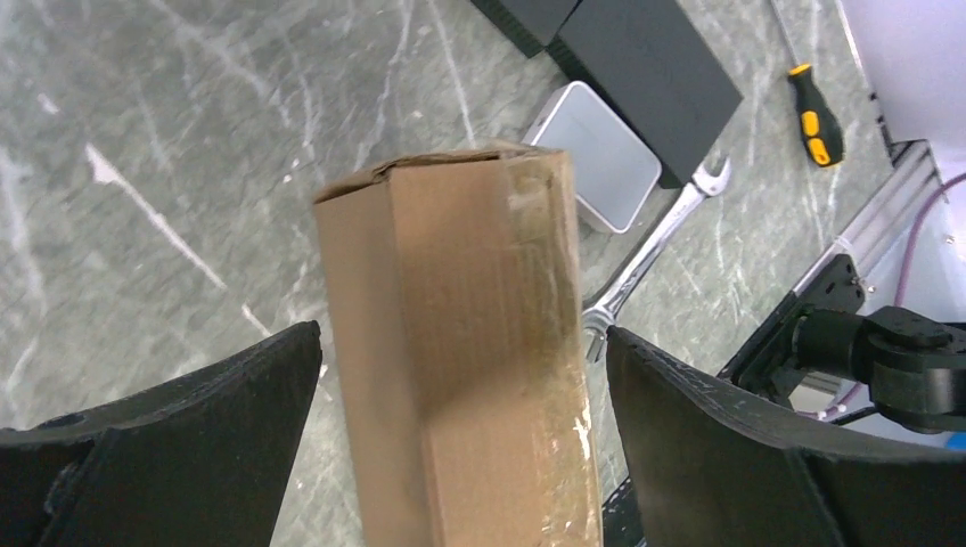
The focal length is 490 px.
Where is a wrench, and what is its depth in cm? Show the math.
Pixel: (602, 307)
Endpoints: (590, 332), (707, 173)
Size in the image = √((707 − 590)² + (332 − 173)²) = 197 px
Physical size ≈ 17.3 cm
Depth = focal length × physical size / size in the image = 490 × 17.3 / 197 = 43.0 cm
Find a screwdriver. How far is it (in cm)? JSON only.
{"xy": [819, 128], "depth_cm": 45.9}
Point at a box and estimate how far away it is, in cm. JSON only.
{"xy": [629, 46], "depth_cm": 35.8}
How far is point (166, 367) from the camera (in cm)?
28.0
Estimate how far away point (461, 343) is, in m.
0.152
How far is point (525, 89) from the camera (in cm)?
35.5
